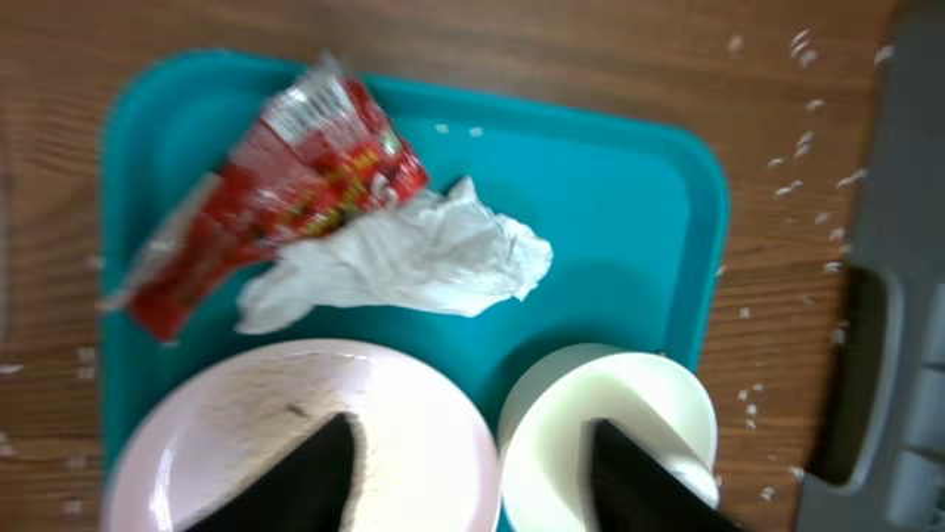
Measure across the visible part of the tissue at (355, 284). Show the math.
Actual size ≈ 14.1 cm
Opposite edges: (239, 323), (527, 227)
Size in pixels = √((527 - 239)² + (323 - 227)²) = 304 px
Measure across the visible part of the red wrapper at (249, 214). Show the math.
Actual size ≈ 12.8 cm
Opposite edges: (127, 304), (384, 115)
Size in pixels = √((384 - 127)² + (304 - 115)²) = 319 px
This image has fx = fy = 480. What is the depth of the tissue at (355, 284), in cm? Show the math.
Distance = focal length · actual size / size in pixels = 480 · 14.1 / 304 = 22.3 cm
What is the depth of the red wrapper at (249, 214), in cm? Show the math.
Distance = focal length · actual size / size in pixels = 480 · 12.8 / 319 = 19.3 cm
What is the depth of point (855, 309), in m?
0.323
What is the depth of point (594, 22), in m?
0.246
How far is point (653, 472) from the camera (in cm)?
6.9
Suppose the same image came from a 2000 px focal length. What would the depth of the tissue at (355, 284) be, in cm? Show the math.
Distance = focal length · actual size / size in pixels = 2000 · 14.1 / 304 = 92.8 cm
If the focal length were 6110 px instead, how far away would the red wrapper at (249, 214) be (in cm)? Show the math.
Distance = focal length · actual size / size in pixels = 6110 · 12.8 / 319 = 245.2 cm
